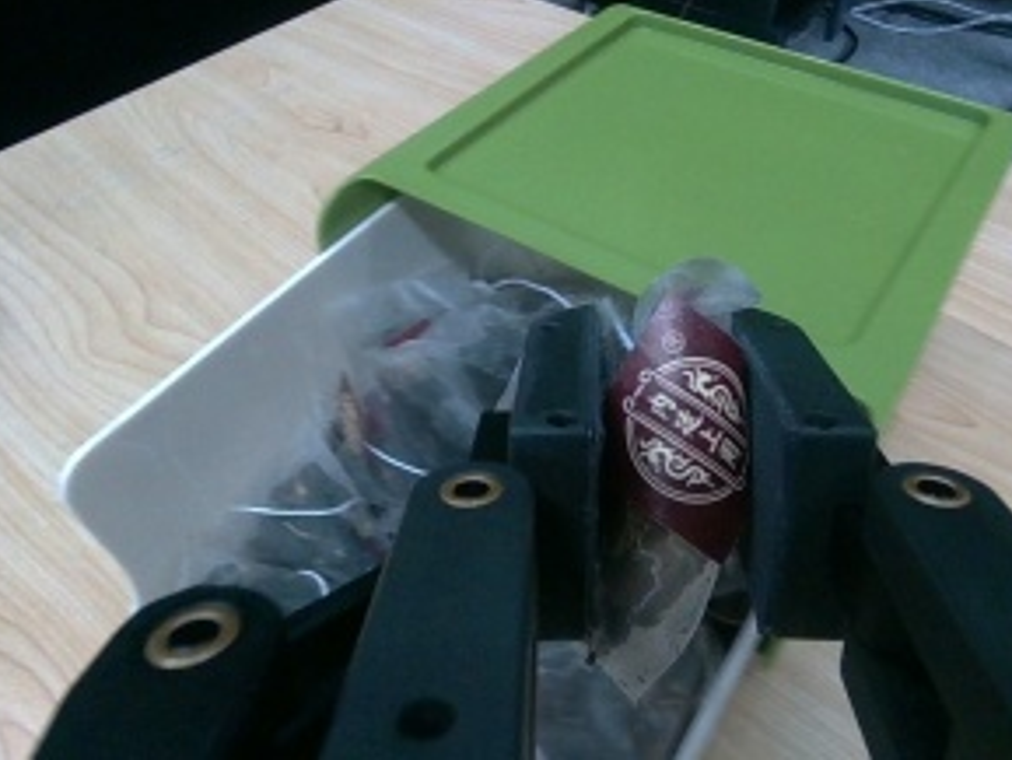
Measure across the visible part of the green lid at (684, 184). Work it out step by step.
True size ≈ 13.5 cm
Opposite edges: (455, 112), (953, 269)
Apparent size = √((953 − 455)² + (269 − 112)²) = 522 px
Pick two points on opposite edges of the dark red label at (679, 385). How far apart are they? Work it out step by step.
True size ≈ 2.8 cm
Opposite edges: (679, 302), (679, 530)
Apparent size = 530 − 302 = 228 px
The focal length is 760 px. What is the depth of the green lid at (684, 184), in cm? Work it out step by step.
Distance = focal length × true size ÷ apparent size = 760 × 13.5 ÷ 522 = 19.7 cm
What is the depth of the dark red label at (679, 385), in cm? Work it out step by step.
Distance = focal length × true size ÷ apparent size = 760 × 2.8 ÷ 228 = 9.3 cm
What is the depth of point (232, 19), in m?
1.044
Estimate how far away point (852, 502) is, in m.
0.076
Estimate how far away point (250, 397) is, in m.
0.188
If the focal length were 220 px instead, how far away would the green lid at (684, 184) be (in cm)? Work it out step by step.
Distance = focal length × true size ÷ apparent size = 220 × 13.5 ÷ 522 = 5.7 cm
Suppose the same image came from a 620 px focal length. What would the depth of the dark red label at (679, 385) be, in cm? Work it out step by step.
Distance = focal length × true size ÷ apparent size = 620 × 2.8 ÷ 228 = 7.6 cm
